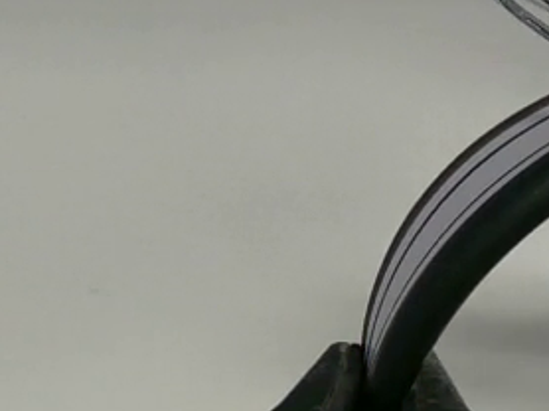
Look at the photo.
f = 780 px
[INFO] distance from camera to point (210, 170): 384 millimeters
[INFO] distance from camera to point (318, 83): 375 millimeters
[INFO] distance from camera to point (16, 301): 404 millimeters
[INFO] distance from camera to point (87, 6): 427 millimeters
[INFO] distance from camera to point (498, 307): 324 millimeters
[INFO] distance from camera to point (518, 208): 107 millimeters
